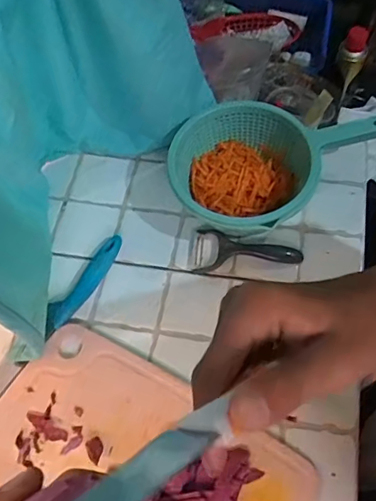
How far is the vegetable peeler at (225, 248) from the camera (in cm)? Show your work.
Edges: (192, 253), (303, 253)
Real span ≈ 14.4 cm
Span in pixels = 303 - 192 = 111 px
Focal length ≈ 480 px
Depth = focal length × real span / span in pixels = 480 × 14.4 / 111 = 62.3 cm
